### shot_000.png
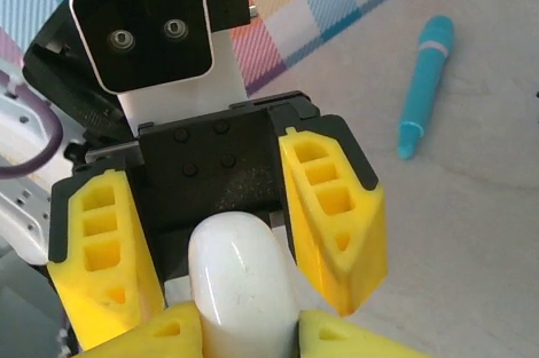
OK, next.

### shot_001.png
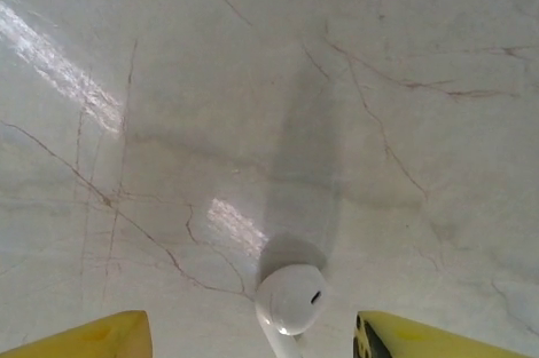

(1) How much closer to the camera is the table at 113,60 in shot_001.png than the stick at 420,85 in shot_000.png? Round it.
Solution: 46 centimetres
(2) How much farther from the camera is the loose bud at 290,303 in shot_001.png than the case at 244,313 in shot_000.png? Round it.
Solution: 3 centimetres
